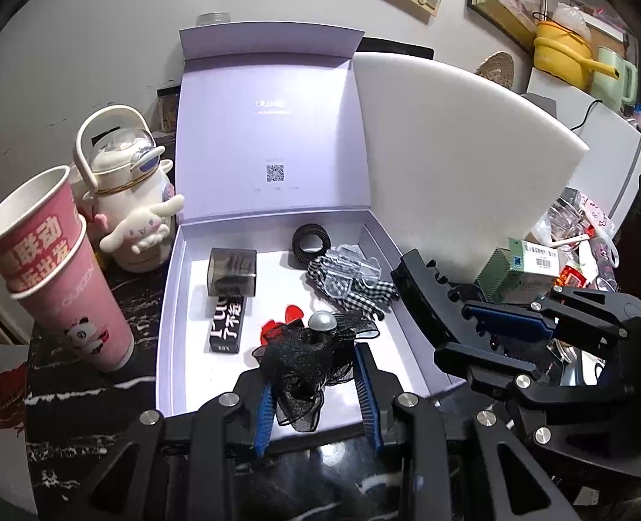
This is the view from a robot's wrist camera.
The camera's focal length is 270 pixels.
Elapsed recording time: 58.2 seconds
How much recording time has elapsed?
The elapsed recording time is 58.2 seconds.
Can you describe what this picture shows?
A black robotic gripper holds a sheer black bow over an open lilac box containing small items, on a dark marbled surface with pink cups and a white character bottle nearby.
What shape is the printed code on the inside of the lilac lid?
Square
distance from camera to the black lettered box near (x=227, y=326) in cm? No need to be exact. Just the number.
22
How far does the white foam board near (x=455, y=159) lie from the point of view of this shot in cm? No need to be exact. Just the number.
25
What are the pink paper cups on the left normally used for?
Holding drinks
